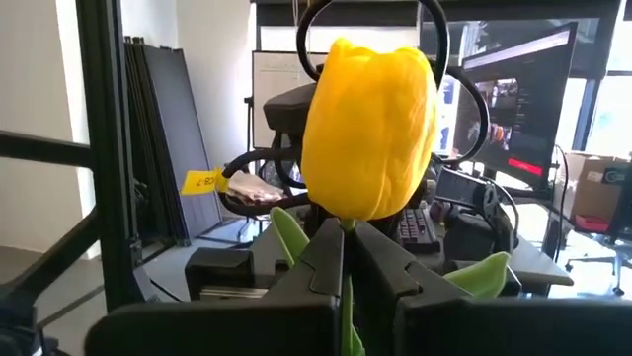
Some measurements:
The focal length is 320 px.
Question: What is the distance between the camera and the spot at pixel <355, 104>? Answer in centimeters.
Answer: 8.6 cm.

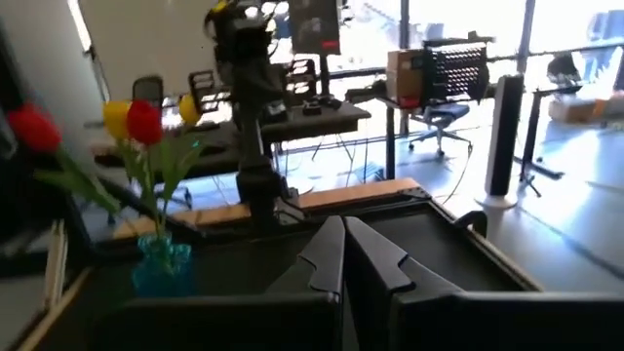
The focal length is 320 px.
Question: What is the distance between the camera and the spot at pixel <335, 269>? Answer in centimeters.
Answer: 6.8 cm.

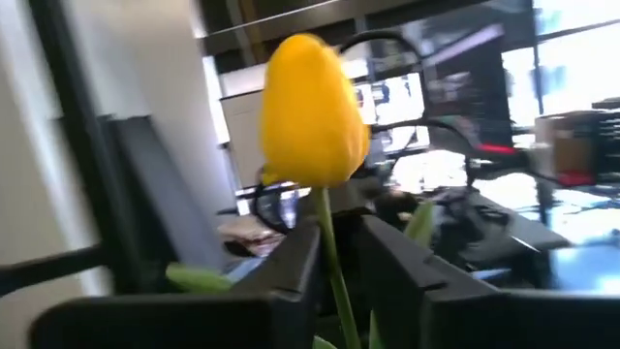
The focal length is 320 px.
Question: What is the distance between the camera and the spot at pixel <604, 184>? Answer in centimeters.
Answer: 173.1 cm.

